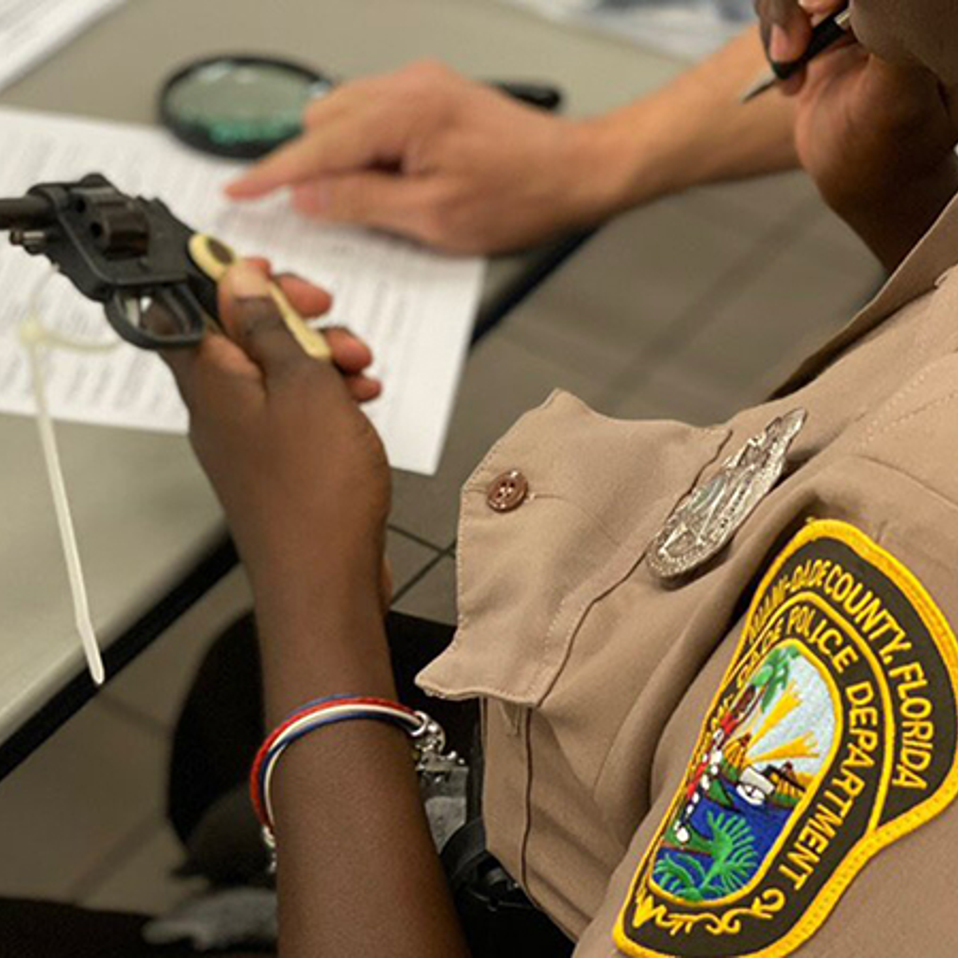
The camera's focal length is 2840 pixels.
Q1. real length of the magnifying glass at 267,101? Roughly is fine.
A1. 170 millimeters

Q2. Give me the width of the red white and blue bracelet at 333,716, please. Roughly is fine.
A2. 62 millimeters

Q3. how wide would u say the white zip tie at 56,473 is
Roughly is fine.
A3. 5 millimeters

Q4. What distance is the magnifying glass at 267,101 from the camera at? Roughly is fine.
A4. 1213 millimeters

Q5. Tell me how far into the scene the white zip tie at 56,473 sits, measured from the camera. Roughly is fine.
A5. 994 millimeters

